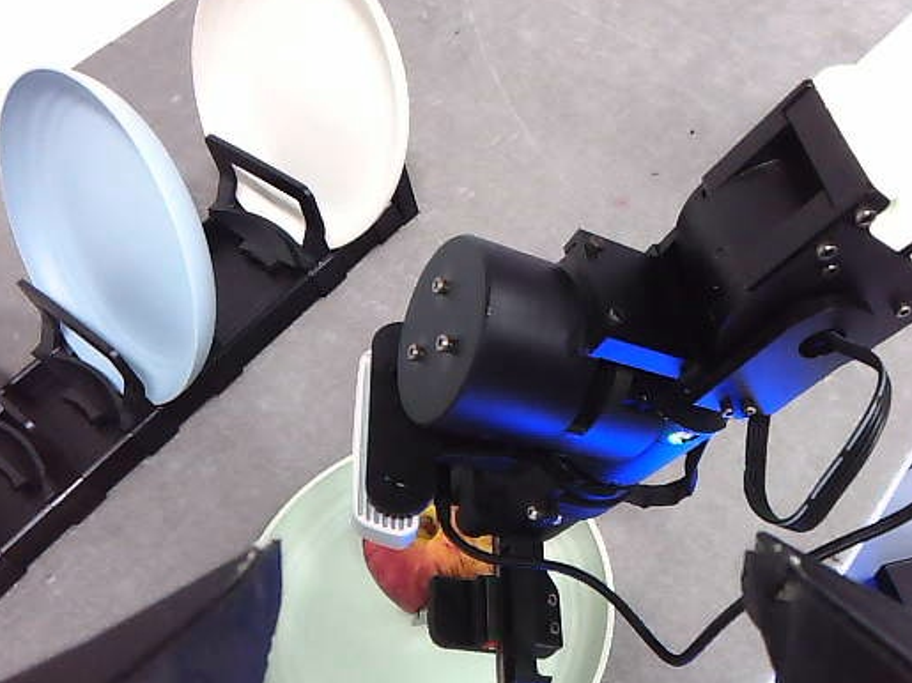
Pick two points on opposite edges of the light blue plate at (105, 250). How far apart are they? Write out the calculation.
Real size ≈ 19.4 cm
Edges: (46, 67), (171, 400)
Size in pixels = sqrt((171 - 46)^2 + (400 - 67)^2) = 356 px
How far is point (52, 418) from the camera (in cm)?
53.1
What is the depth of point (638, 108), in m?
0.650
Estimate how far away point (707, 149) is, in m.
0.617
